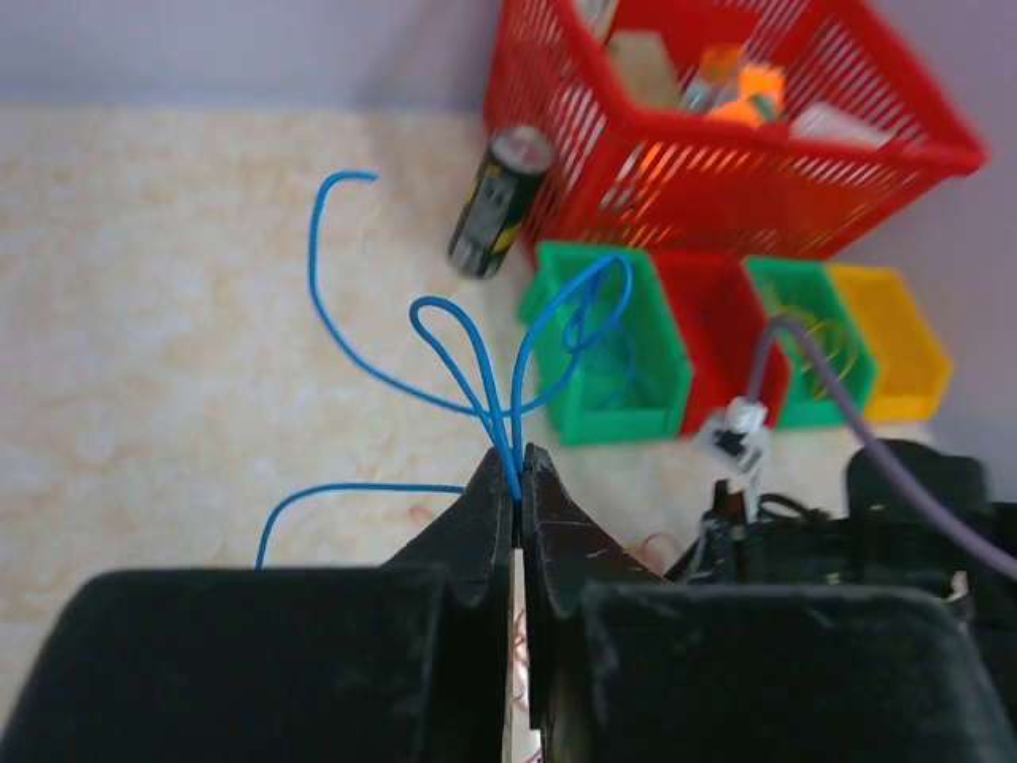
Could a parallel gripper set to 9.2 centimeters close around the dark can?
yep
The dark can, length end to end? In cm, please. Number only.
15.2
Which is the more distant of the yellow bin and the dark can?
yellow bin
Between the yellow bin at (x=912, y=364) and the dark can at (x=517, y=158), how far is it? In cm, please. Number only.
53.7
